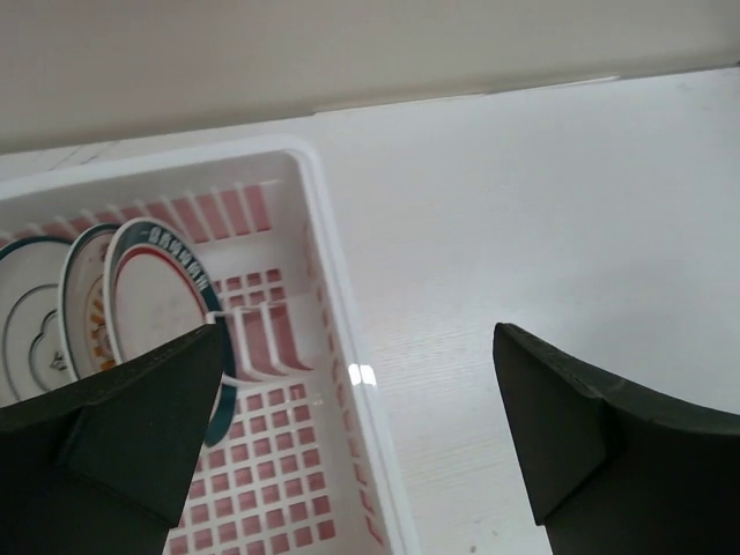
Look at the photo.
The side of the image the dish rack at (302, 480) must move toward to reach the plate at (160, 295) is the left.
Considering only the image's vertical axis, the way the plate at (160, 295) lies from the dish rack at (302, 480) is up.
